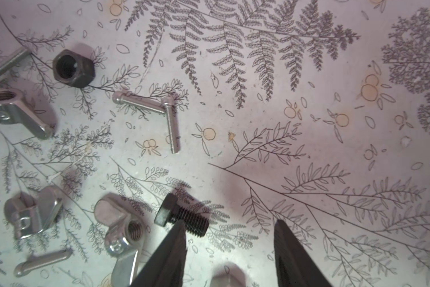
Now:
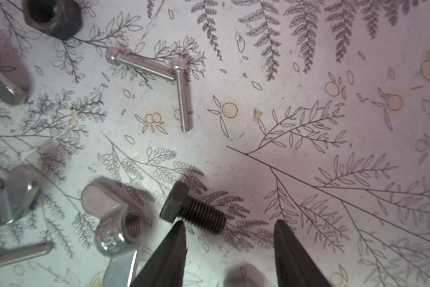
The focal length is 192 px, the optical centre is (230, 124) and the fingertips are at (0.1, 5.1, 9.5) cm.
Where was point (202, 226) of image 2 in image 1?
[190, 231]
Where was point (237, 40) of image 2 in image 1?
[212, 79]
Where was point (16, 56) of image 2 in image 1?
[46, 102]
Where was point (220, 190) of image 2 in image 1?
[205, 200]
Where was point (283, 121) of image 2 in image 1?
[252, 140]
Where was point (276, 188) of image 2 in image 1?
[250, 196]
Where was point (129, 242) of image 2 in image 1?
[131, 244]
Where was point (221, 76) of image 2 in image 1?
[201, 107]
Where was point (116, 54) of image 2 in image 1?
[120, 96]
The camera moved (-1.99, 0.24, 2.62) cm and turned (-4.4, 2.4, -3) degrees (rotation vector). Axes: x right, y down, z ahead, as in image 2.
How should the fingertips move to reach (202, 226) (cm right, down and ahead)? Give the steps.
In image 1: (190, 231)
Lens distortion: small
Without the rotation = (190, 231) rotated by (4.4, -2.4, 3) degrees = (178, 211)
Disparity in x = 178 - 202 = -24 px
Pixels from centre = 178 - 230 = -52 px
Depth = (focal length * move right - pixels from centre * move ahead) / disparity = (192 * (-1.99) - (-52) * 2.62) / (-24) = (-382.08 - (-136.24)) / (-24) = -245.84 / (-24) = 10.2 cm
Right of the camera ≈ -1.5 cm
Down from the camera ≈ 5.1 cm
Offset = (right, down, depth) - fingertips = (-1.5, 5.1, 10.2) - (0.1, 5.1, 9.5) = (-1.6, 0.0, 0.7) cm
Between the fingers? maybe
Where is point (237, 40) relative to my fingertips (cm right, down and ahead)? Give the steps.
In image 1: (212, 79)
Lens distortion: small
Without the rotation = (212, 79) rotated by (4.4, -2.4, 3) degrees = (206, 62)
Disparity in x = 206 - 237 = -31 px
Pixels from centre = 206 - 230 = -24 px
Depth = (focal length * move right - pixels from centre * move ahead) / disparity = (192 * (-1.99) - (-24) * 2.62) / (-31) = (-382.08 - (-62.88)) / (-31) = -319.2 / (-31) = 10.3 cm
Right of the camera ≈ 0.4 cm
Down from the camera ≈ -4.2 cm
Offset = (right, down, depth) - fingertips = (0.4, -4.2, 10.3) - (0.1, 5.1, 9.5) = (0.3, -9.3, 0.8) cm
Between the fingers? no
